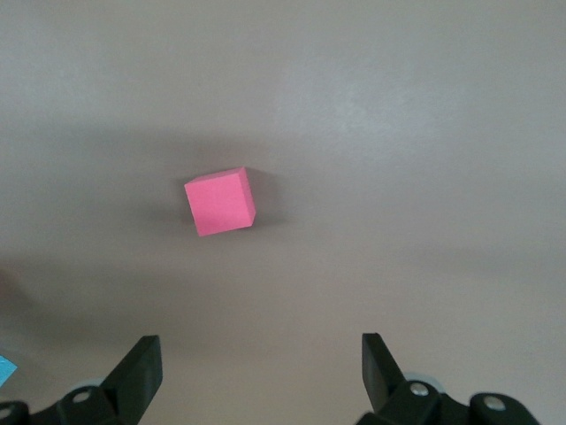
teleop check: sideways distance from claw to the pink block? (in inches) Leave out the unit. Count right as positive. -2.1
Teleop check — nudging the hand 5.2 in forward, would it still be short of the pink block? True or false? True
